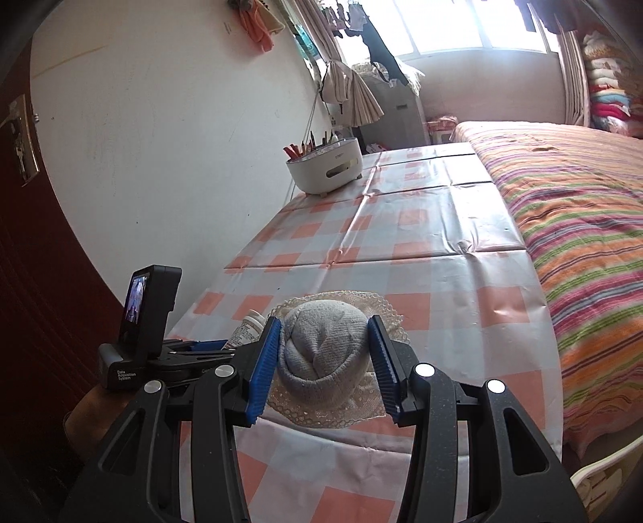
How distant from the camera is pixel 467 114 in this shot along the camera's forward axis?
177.4 cm

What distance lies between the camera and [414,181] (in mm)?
545

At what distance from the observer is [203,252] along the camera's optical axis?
685 mm

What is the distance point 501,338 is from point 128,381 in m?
0.318

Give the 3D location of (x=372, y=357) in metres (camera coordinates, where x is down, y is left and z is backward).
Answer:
(0.041, -0.022, -0.102)

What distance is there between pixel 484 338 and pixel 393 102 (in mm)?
1954

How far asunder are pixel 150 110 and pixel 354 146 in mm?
614

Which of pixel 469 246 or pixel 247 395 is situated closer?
pixel 247 395

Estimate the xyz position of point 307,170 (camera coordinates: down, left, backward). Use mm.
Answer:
(-242, 41, -612)

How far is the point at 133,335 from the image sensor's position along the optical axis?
148 mm

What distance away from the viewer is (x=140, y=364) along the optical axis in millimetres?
138

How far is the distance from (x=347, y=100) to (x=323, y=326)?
67.78 inches

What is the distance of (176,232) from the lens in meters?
0.604

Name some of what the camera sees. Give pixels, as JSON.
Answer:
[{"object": "cream lace brim", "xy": [320, 416]}]

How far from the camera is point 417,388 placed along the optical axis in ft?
0.232

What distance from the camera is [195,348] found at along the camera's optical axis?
252mm

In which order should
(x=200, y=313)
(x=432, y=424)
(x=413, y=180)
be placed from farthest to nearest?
(x=413, y=180) → (x=200, y=313) → (x=432, y=424)

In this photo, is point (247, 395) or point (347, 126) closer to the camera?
point (247, 395)
